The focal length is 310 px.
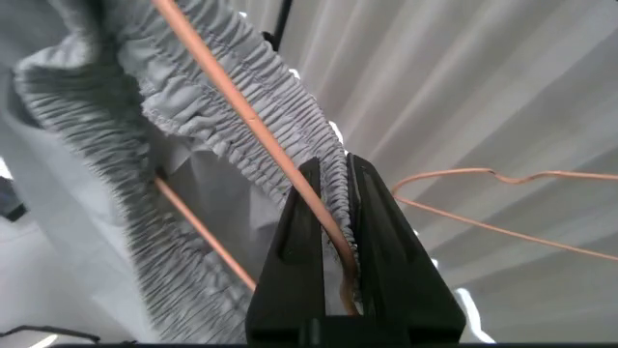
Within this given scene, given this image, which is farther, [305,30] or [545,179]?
[305,30]

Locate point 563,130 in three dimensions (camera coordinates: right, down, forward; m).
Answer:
(0.663, -0.107, 0.783)

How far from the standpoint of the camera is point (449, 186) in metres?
1.117

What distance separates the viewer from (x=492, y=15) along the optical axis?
83.4 centimetres

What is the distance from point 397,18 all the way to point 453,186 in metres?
0.619

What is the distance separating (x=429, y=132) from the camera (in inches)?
44.56

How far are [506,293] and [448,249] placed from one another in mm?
231

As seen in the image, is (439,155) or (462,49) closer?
(462,49)

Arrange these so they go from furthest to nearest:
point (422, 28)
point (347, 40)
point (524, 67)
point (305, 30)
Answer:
1. point (305, 30)
2. point (347, 40)
3. point (422, 28)
4. point (524, 67)

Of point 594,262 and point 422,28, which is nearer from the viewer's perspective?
point 594,262

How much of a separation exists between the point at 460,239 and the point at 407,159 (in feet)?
1.164

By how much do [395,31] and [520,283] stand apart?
958mm

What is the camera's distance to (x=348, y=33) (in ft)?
4.059

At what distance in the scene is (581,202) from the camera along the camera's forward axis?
2.610ft

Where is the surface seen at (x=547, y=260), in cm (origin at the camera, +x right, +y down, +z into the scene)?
(72.3, 26.1, 91.0)

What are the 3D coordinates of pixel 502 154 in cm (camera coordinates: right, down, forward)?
(59.8, -5.6, 93.0)

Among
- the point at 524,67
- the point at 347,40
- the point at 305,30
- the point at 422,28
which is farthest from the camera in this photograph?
the point at 305,30

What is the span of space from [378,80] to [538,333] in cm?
104.9

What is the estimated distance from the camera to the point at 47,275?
0.910 metres

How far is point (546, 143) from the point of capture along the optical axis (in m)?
0.824

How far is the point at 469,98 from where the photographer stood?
0.967 meters

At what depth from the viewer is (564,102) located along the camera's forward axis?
762 millimetres

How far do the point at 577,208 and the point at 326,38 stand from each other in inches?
43.69
